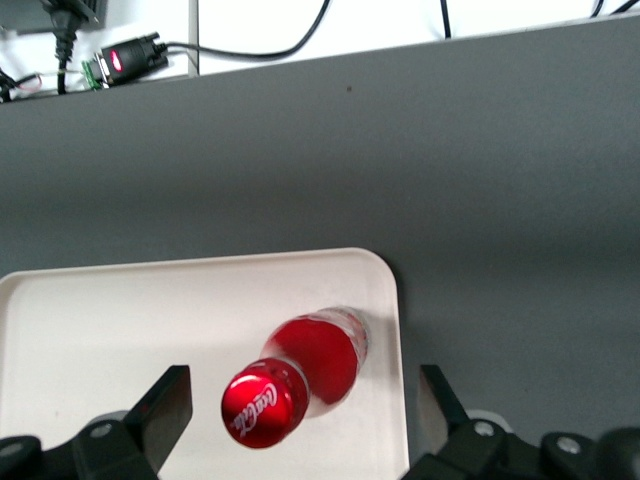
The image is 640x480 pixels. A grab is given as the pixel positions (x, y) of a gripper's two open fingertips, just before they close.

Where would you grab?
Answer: [[252, 333], [331, 428]]

